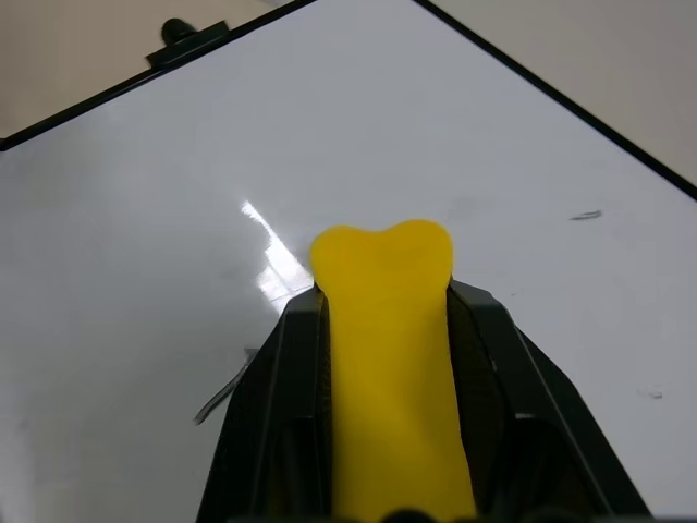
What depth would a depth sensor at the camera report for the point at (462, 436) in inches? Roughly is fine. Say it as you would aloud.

three inches

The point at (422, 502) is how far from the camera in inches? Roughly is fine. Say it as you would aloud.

three inches

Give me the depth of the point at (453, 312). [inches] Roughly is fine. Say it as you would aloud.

three inches

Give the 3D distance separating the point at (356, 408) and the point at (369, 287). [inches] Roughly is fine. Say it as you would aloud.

one inch

